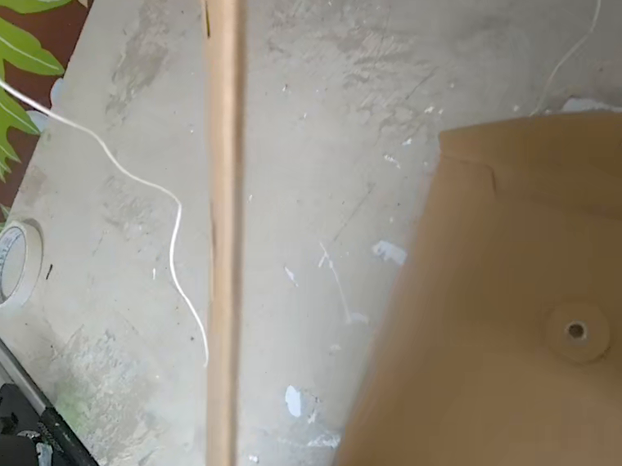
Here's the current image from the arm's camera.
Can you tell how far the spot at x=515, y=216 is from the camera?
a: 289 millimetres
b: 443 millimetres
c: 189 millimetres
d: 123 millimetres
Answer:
a
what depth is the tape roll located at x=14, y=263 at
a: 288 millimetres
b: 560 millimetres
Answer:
b
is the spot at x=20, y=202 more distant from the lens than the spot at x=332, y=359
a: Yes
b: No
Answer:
a
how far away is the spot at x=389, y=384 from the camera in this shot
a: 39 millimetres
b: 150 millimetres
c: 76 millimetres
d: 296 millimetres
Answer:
d
